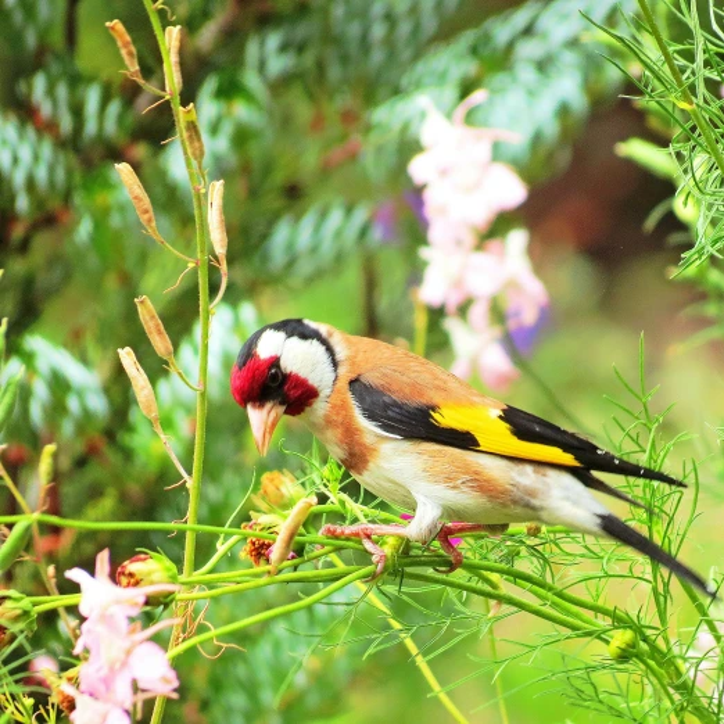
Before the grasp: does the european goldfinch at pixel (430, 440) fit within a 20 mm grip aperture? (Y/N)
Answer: N
